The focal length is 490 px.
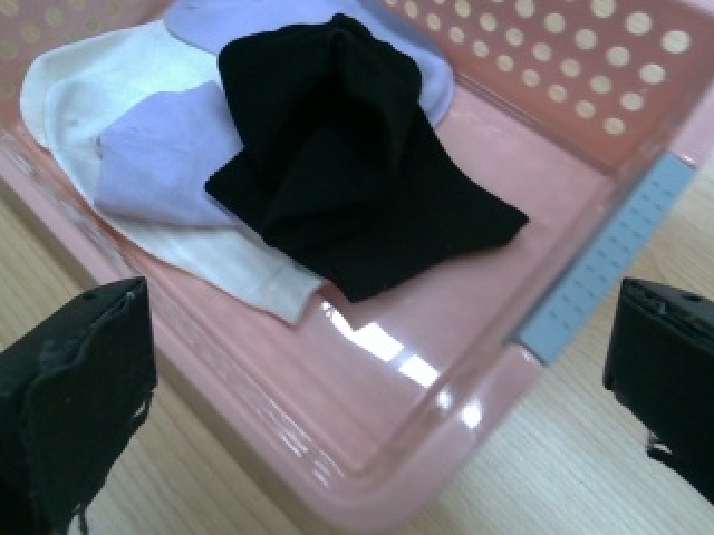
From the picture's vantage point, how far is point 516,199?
0.24 m

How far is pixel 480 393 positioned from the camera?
0.409 ft

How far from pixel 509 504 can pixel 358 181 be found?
0.462ft

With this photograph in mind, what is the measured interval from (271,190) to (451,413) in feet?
0.45

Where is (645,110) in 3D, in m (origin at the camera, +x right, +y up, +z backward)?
(0.123, 0.067, -0.210)

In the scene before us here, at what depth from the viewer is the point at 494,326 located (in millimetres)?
213

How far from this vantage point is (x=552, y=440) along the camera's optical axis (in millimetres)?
198

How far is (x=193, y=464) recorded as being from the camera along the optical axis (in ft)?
0.65

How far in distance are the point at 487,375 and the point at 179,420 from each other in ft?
0.46

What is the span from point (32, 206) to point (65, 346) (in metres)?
0.12

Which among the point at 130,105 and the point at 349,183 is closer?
the point at 349,183

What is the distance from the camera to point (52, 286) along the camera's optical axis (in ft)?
0.76

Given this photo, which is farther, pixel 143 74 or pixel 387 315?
pixel 143 74

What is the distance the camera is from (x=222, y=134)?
242 millimetres

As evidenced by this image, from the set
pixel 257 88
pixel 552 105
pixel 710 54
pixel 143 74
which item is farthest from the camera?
pixel 143 74

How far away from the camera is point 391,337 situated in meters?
0.21

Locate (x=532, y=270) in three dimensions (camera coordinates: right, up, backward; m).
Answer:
(0.079, -0.002, -0.224)

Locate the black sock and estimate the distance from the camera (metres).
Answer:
(355, 168), 0.202 metres
